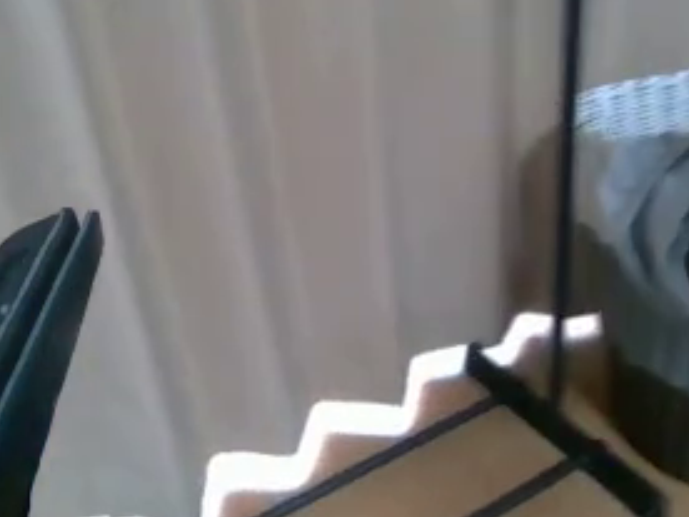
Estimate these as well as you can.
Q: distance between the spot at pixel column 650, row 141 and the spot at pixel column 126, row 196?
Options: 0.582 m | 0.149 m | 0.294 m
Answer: 0.582 m
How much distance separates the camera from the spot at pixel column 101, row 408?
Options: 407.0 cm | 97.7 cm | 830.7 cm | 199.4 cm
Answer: 97.7 cm
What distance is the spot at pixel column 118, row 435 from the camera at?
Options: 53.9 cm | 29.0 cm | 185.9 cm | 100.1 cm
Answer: 100.1 cm
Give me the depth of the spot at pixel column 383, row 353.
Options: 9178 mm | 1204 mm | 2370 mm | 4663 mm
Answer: 1204 mm
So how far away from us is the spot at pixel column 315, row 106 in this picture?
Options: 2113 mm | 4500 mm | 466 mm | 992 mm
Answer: 992 mm
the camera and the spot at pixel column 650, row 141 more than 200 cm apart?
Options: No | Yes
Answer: No
